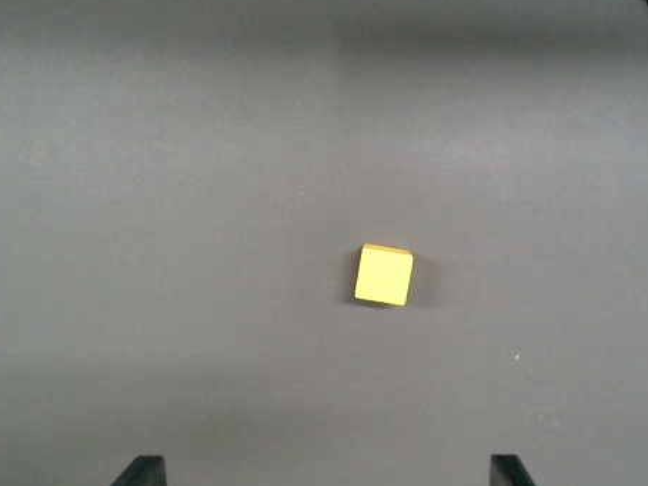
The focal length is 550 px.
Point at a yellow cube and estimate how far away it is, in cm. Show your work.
Location: (386, 269)
Endpoints: (379, 302), (388, 247)
Apparent size = √((388 − 379)² + (302 − 247)²) = 56 px
Real size ≈ 5.4 cm
Depth = focal length × real size / apparent size = 550 × 5.4 / 56 = 53.0 cm
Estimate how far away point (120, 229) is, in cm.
58.8
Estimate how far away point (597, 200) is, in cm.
57.4
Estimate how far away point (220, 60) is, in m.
0.566
